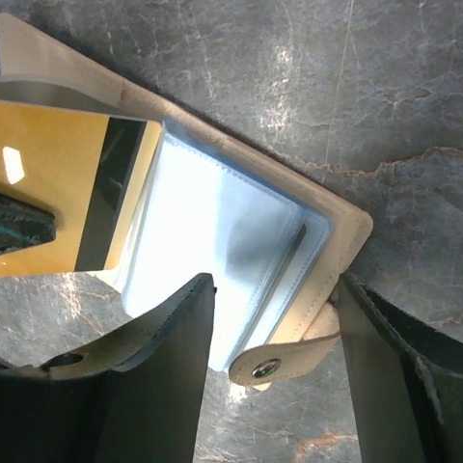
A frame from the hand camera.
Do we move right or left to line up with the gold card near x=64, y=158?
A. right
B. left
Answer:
B.
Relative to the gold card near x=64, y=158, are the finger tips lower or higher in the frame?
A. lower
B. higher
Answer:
A.
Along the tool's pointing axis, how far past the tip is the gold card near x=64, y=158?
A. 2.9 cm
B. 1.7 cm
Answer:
A.
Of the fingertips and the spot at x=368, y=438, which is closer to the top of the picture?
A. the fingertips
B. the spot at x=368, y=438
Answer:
A.
